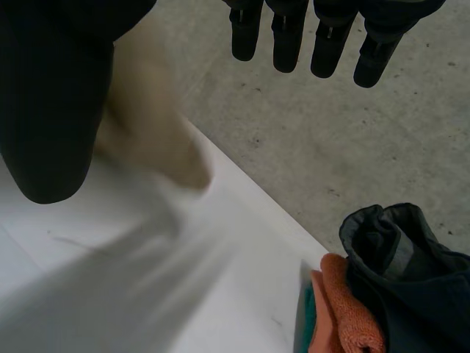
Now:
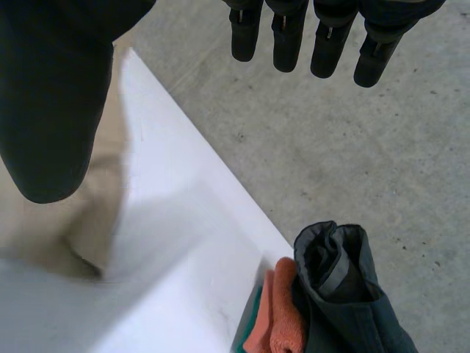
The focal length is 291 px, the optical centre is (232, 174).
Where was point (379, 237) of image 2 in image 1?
hidden
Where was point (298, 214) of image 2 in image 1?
[328, 213]
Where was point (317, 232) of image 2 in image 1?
[361, 220]
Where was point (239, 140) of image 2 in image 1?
[255, 145]
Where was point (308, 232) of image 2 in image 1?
[350, 221]
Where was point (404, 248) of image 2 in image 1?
[449, 233]
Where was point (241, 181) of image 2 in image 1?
[262, 187]
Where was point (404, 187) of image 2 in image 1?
[437, 168]
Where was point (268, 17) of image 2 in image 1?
[268, 18]
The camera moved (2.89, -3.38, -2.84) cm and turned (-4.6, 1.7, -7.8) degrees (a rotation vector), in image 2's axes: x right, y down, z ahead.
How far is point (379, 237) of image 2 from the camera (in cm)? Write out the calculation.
Match in image 1: hidden, so can't triangulate
Depth ≈ 65.9 cm
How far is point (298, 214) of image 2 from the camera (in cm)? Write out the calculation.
Match in image 1: (328, 213)
Lens distortion: small
Corrected for the turn = (328, 213) rotated by (4.6, -1.7, 7.8) degrees = (313, 201)
Parallax in x = 313 - 298 = 15 px
Pixels from centre = 313 - 232 = 81 px
Depth = (focal length · move right - pixels from centre · move ahead) / parallax = (291 · 2.89 - 81 · (-2.84)) / 15 = (840.99 - (-230.04)) / 15 = 1071.03 / 15 = 71.4 cm
